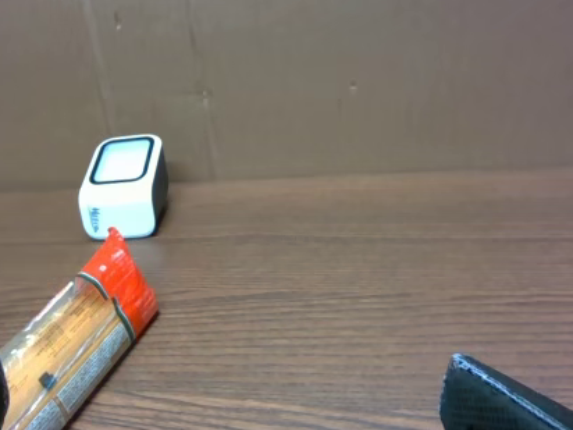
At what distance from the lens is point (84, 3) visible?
22.09 inches

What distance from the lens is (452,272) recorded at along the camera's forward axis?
42.6 cm

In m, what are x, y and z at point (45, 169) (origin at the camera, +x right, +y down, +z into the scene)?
(-0.388, -0.074, 0.679)

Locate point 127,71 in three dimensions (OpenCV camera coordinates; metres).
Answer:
(-0.220, -0.198, 0.597)

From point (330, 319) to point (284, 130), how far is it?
0.315m

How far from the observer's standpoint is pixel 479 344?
0.347 m

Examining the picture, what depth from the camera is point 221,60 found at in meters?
0.582

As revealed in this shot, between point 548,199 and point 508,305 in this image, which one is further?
point 548,199

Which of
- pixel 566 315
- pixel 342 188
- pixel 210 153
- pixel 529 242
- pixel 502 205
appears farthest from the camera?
pixel 210 153

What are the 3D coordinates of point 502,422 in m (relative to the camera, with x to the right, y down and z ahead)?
(0.035, 0.034, 0.080)

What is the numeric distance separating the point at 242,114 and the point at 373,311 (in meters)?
0.340

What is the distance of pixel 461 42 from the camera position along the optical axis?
0.554 m

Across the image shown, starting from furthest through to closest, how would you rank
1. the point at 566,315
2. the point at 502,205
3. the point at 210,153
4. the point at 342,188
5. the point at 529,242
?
1. the point at 210,153
2. the point at 342,188
3. the point at 502,205
4. the point at 529,242
5. the point at 566,315

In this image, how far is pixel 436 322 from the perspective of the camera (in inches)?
14.54

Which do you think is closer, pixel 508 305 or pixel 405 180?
pixel 508 305

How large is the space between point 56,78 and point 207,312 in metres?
0.442

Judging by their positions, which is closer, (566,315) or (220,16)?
(566,315)

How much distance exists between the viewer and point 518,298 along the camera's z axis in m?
0.391

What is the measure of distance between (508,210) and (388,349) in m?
0.256

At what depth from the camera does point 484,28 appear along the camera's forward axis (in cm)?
54.6

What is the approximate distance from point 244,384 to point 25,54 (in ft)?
1.851

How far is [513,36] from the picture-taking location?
54.8 centimetres

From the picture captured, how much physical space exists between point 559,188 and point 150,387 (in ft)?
1.616
